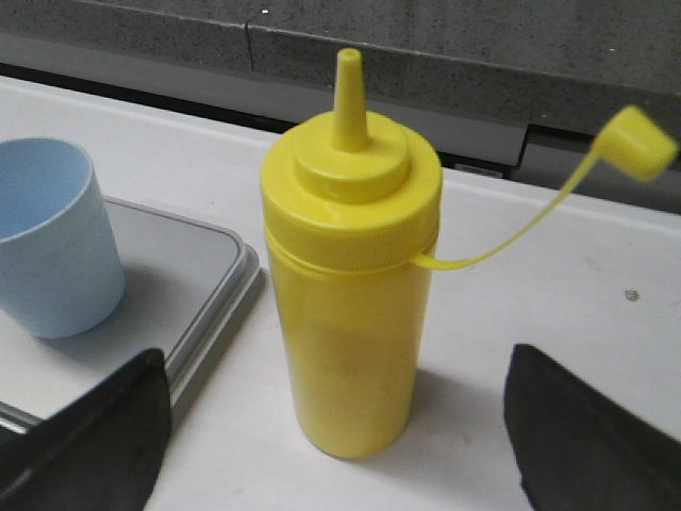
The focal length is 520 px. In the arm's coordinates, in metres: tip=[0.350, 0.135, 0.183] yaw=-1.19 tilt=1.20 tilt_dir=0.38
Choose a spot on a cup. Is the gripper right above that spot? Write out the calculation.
Cup: at (62, 281)
Going straight down, the gripper lands: below the image
Error right in the image ~ -0.131 m
Error up in the image ~ 0.104 m
Image right, in the arm's axes = (cos(yaw), sin(yaw)) = (cos(-1.19), sin(-1.19)) = (0.372, -0.928)
Image up, in the arm's axes = (-sin(yaw), cos(yaw)) = (0.928, 0.372)
Move = error right * image right + error up * image up = -0.131 * (0.372, -0.928) + 0.104 * (0.928, 0.372) = (0.048, 0.160) m
Goal = tip + move = (0.350, 0.135) + (0.048, 0.160) = (0.398, 0.295) m
Length of the move = sqrt(0.048**2 + 0.160**2) = 0.167 m
Lined up (within 0.02 m)? 0.167 >= 0.02, so no
